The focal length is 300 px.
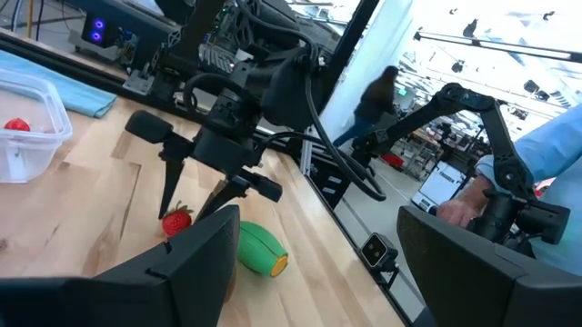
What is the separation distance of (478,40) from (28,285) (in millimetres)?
4903

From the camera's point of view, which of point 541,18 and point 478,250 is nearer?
point 478,250

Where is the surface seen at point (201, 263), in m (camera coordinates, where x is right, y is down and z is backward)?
(-0.022, 0.024, -0.071)

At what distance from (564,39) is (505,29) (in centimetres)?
63.1

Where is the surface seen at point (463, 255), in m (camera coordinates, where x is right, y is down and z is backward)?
(0.041, 0.022, -0.071)

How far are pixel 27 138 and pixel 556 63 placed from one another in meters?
4.680

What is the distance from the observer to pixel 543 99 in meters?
3.467

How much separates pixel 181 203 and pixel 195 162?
0.141 meters

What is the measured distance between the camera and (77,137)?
17.52 inches

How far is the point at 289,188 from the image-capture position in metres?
0.638

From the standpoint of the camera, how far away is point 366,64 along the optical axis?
363.8cm

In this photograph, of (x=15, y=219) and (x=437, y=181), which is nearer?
(x=15, y=219)

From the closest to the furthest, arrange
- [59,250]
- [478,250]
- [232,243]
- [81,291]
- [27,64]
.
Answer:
[81,291]
[478,250]
[232,243]
[59,250]
[27,64]

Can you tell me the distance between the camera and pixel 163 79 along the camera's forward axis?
0.678 m

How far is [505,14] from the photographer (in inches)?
145.79

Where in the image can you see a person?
(373, 100)

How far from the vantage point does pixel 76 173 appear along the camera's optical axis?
37.1 cm

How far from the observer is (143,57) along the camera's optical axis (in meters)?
0.929
